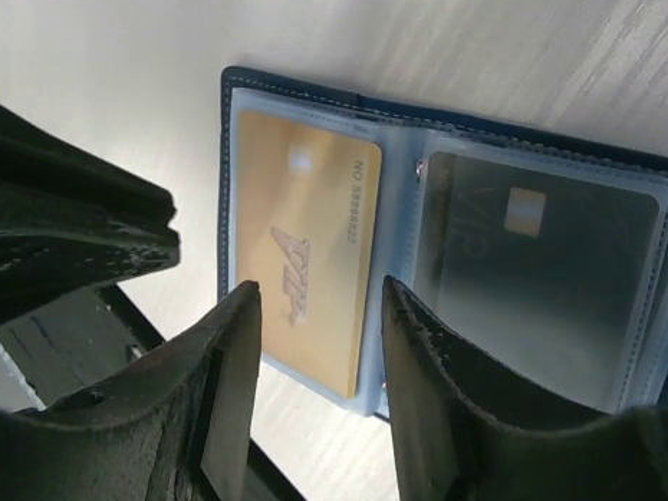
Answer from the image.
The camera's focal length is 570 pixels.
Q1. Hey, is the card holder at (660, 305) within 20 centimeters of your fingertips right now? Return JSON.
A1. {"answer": true}

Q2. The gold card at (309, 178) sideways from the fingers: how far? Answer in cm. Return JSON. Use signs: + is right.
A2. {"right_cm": -0.4}

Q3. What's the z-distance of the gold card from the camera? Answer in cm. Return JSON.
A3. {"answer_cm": 17.0}

